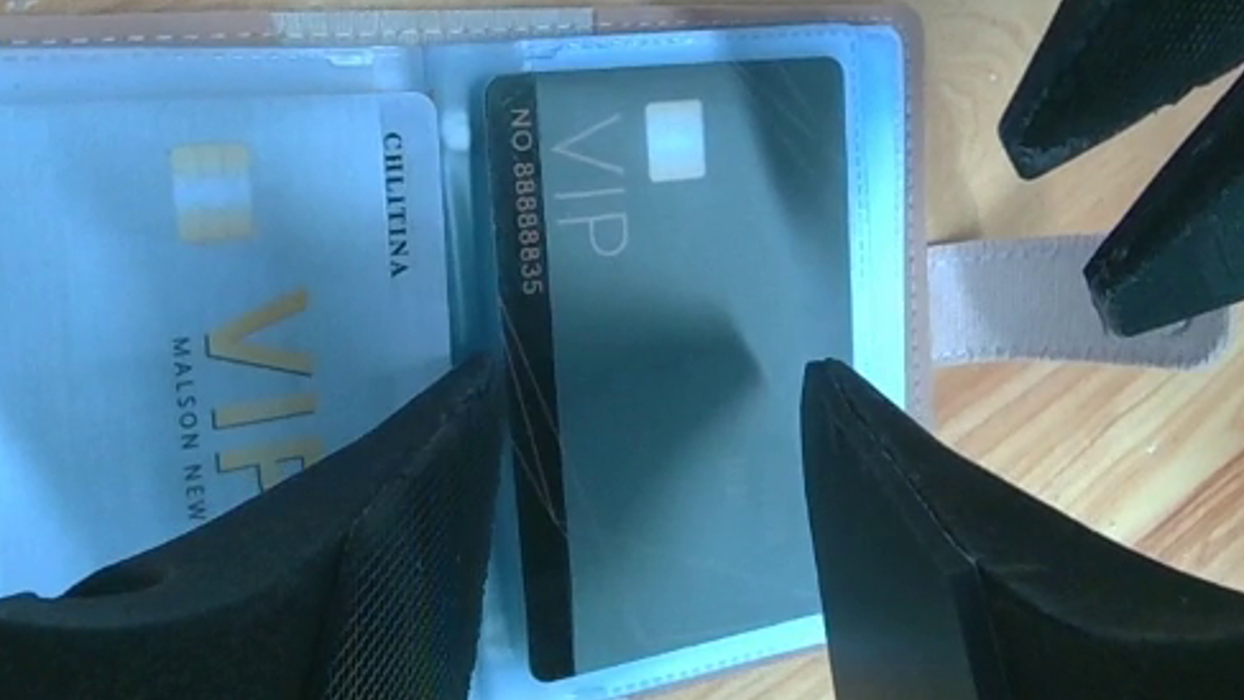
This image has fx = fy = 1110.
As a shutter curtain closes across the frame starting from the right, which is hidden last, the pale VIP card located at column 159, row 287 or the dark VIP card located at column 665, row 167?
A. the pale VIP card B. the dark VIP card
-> A.
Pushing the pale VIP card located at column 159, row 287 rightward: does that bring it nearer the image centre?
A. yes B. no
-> A.
